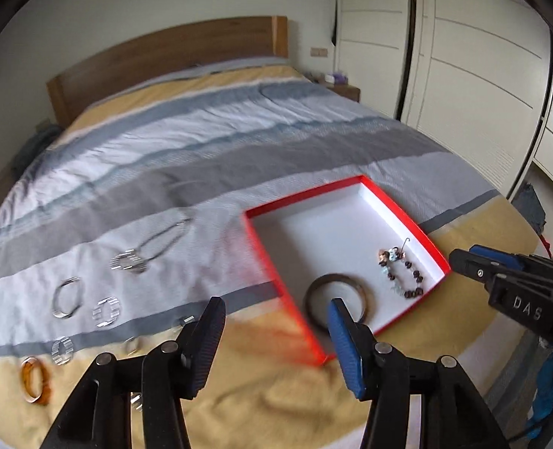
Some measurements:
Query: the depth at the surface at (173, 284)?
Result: 259 mm
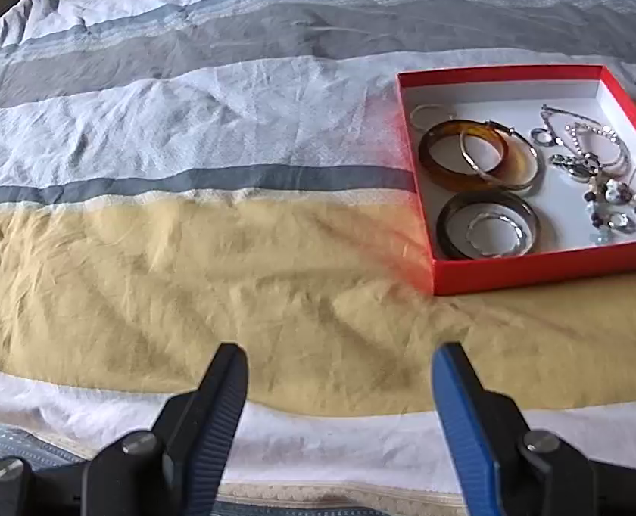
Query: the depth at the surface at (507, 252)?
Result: 298 mm
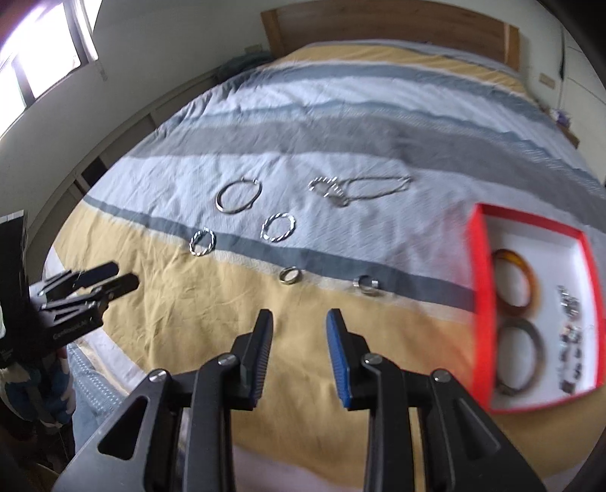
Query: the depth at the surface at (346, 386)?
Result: 68 mm
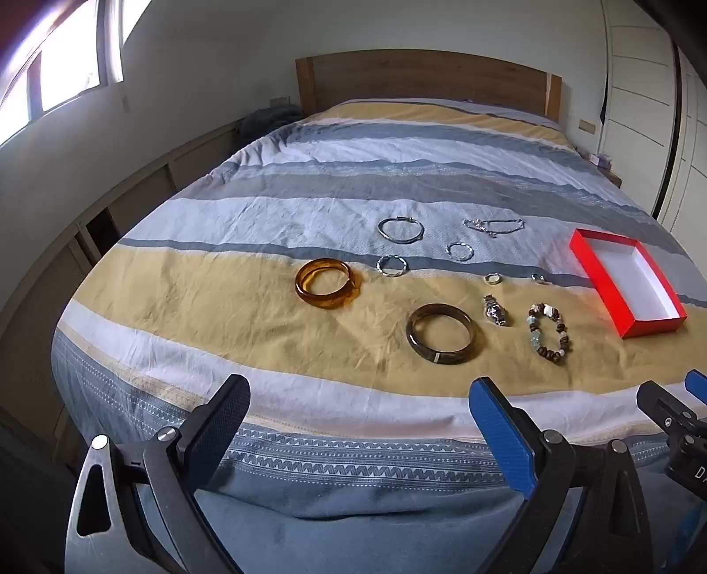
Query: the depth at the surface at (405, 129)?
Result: 1002 mm
